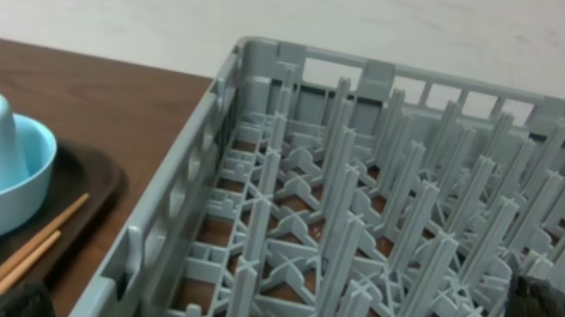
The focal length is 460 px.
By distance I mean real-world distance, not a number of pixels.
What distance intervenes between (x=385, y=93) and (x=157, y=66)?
0.309 meters

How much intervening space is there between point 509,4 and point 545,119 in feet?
0.525

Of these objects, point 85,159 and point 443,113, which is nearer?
point 85,159

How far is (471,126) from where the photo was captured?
1.518ft

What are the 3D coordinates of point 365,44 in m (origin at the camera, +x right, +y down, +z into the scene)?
(0.104, -0.144, 0.577)

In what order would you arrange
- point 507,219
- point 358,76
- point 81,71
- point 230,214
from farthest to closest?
1. point 81,71
2. point 358,76
3. point 230,214
4. point 507,219

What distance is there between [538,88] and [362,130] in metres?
0.274

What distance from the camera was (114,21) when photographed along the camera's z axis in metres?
0.576

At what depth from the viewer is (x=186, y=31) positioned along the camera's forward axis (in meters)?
0.578

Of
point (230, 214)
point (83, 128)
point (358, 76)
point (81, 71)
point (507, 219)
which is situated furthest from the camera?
point (81, 71)

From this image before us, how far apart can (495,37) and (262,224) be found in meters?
0.445

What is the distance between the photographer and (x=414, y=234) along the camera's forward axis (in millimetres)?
330

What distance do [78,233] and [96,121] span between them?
0.607 feet

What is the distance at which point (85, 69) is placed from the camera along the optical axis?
22.17 inches

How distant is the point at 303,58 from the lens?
1.526 ft

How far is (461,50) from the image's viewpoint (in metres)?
0.575

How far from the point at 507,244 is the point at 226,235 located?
0.789ft

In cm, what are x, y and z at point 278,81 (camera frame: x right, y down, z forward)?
(-0.5, -7.8, 46.1)

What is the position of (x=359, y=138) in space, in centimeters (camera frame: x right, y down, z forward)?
(8.2, -2.1, 48.6)

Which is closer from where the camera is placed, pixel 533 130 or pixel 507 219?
pixel 507 219

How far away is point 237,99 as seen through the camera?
17.29 inches

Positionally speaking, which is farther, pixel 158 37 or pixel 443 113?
pixel 158 37

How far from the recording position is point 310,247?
0.334 meters
